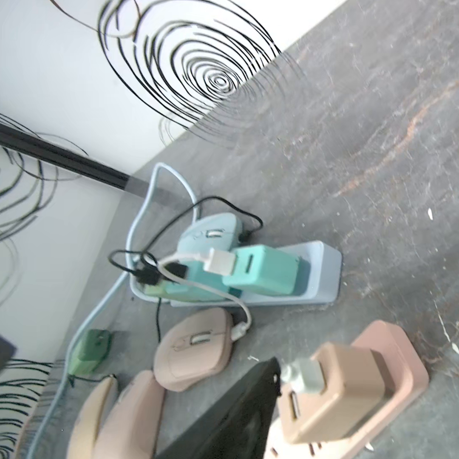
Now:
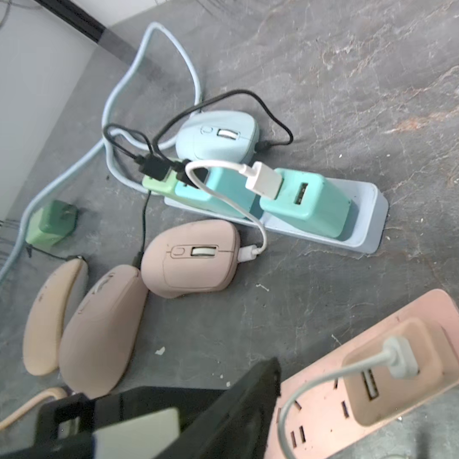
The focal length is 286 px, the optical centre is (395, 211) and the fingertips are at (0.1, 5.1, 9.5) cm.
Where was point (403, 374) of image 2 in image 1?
[302, 387]
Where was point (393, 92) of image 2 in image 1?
[336, 162]
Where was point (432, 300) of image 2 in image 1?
[372, 329]
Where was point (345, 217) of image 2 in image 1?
[295, 274]
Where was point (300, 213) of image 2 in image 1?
[249, 279]
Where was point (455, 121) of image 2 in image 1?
[383, 171]
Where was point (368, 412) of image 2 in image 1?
[293, 432]
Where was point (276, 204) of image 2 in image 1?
[232, 278]
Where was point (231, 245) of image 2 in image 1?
[223, 327]
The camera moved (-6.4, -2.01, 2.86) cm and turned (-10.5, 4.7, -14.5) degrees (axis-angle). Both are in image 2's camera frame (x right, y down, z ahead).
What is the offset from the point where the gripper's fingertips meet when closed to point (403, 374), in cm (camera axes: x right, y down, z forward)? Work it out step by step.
Same point in image 1: (302, 387)
Lens distortion: small
With the camera's turn undone = (302, 387) rotated by (10.5, -4.7, 14.5) degrees = (251, 297)
Disparity in x = 251 - 403 = -152 px
Pixels from centre = 251 - 395 = -144 px
Depth = (focal length * move right - pixels from centre * move ahead) / disparity = (286 * (-6.4) - (-144) * 2.86) / (-152) = (-1830.4 - (-411.84)) / (-152) = -1418.56 / (-152) = 9.3 cm
Right of the camera ~ 0.3 cm
Down from the camera ~ 5.0 cm
From the fingertips = (right, down, depth) - fingertips = (0.3, 5.0, 9.3) - (0.1, 5.1, 9.5) = (0.2, -0.1, -0.2) cm
Would the fingertips close on that exact spot? yes
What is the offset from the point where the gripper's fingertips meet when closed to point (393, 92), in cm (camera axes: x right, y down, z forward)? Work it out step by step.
Same point in image 1: (336, 162)
Lens distortion: small
With the camera's turn undone = (336, 162) rotated by (10.5, -4.7, 14.5) degrees = (330, 87)
Disparity in x = 330 - 393 = -63 px
Pixels from centre = 330 - 395 = -65 px
Depth = (focal length * move right - pixels from centre * move ahead) / disparity = (286 * (-6.4) - (-65) * 2.86) / (-63) = (-1830.4 - (-185.9)) / (-63) = -1644.5 / (-63) = 26.1 cm
Right of the camera ~ -0.1 cm
Down from the camera ~ -10.1 cm
From the fingertips = (right, down, depth) - fingertips = (-0.1, -10.1, 26.1) - (0.1, 5.1, 9.5) = (-0.2, -15.2, 16.6) cm
Would the fingertips close on that exact spot? no
